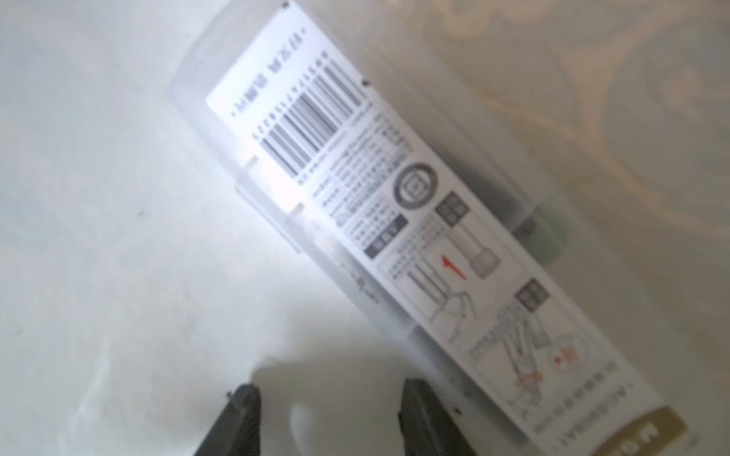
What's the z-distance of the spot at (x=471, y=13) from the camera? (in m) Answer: Somewhere near 0.095 m.
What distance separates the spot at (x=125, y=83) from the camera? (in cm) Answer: The depth is 8.4 cm.
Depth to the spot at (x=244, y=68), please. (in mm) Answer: Its depth is about 73 mm.
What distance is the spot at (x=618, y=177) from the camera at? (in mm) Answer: The camera is 102 mm from the spot at (x=618, y=177).
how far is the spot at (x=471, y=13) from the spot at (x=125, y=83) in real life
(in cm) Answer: I'd say 8.8 cm.
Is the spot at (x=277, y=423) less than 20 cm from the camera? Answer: yes
